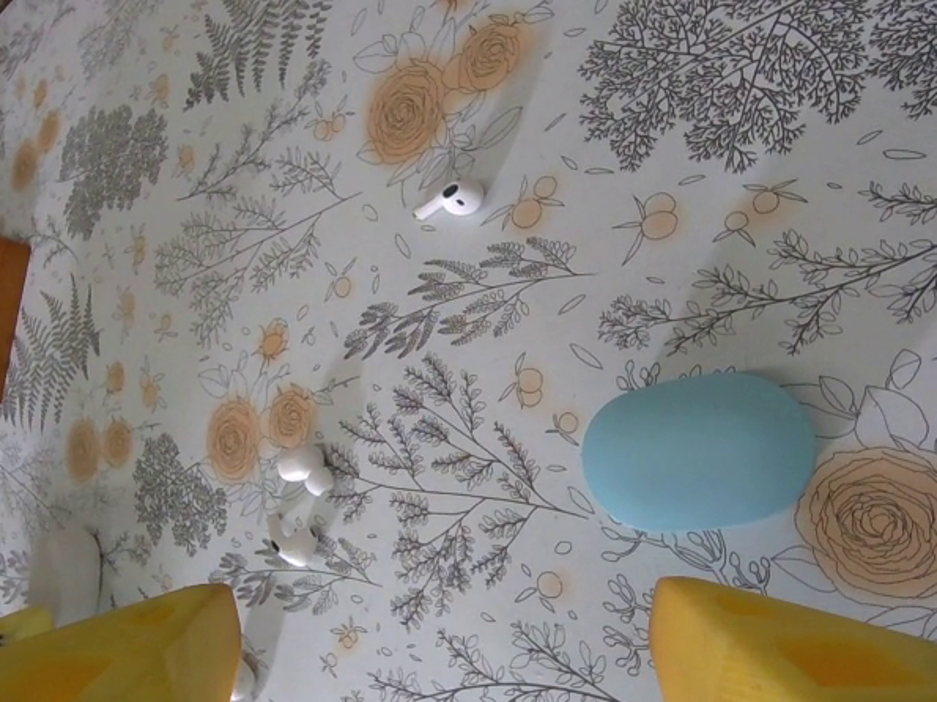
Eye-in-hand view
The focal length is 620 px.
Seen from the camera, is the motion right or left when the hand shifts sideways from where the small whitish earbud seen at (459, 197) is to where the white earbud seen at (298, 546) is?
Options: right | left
left
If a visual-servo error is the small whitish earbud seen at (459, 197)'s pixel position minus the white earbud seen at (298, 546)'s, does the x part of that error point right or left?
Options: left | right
right
